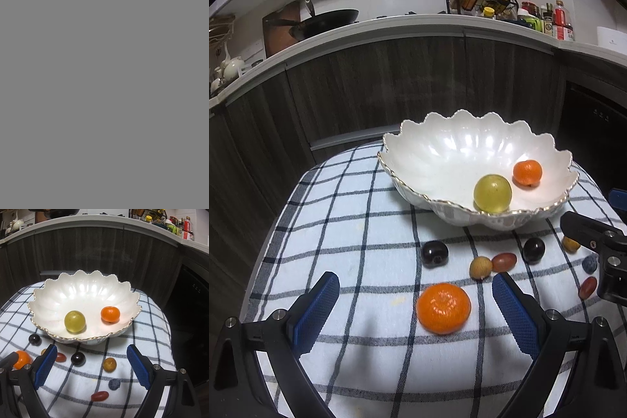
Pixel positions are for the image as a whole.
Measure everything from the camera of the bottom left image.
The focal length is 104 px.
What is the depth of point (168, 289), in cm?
57.0
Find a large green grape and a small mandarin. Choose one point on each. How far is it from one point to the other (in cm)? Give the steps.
Large green grape: at (75, 324), depth ≈ 21.3 cm
Small mandarin: at (110, 314), depth ≈ 23.7 cm
Difference across the image ≈ 8.0 cm
Depth difference = 23.7 - 21.3 = 2.4 cm
Straight-line distance = √(difference across the image² + depth difference²) = √(8.0² + 2.4²) = 8.4 cm
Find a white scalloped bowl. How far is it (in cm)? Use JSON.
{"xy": [60, 301], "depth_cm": 31.6}
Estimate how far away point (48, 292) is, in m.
0.29
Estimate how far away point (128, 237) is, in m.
0.43
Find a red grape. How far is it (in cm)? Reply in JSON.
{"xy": [100, 396], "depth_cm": 13.1}
